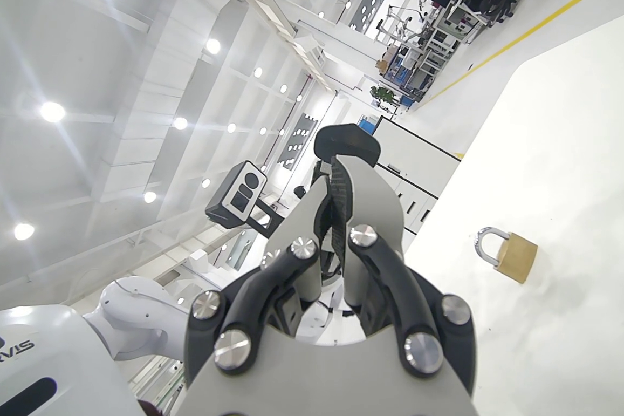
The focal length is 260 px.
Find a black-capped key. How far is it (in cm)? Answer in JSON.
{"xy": [348, 142], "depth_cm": 23.6}
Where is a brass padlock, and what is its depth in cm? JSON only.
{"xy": [514, 258], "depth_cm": 25.9}
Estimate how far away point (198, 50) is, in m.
3.634
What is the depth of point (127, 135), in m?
3.383
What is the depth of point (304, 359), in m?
0.060
